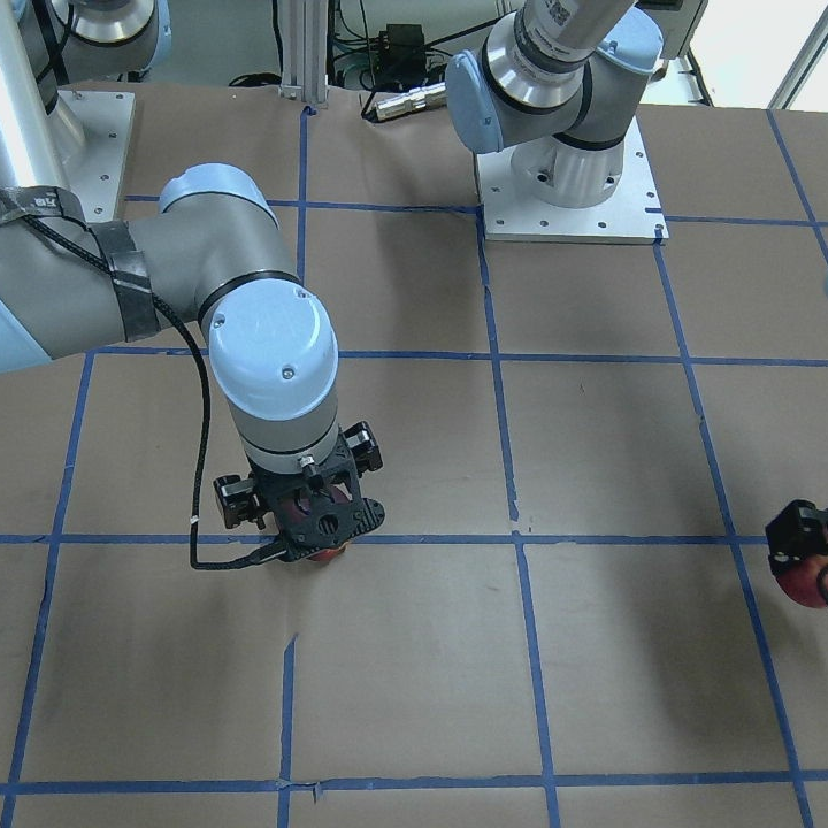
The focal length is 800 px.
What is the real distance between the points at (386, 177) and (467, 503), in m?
0.496
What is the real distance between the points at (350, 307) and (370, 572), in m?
0.347
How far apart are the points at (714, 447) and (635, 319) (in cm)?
19.6
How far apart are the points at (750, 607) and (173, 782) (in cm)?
60.3
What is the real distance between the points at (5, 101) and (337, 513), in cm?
35.4
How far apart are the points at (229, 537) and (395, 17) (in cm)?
198.7
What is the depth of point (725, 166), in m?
1.163
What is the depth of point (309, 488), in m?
0.594
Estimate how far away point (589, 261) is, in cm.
106.3
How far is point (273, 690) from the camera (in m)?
0.773
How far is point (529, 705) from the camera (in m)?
0.778
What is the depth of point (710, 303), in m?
1.039
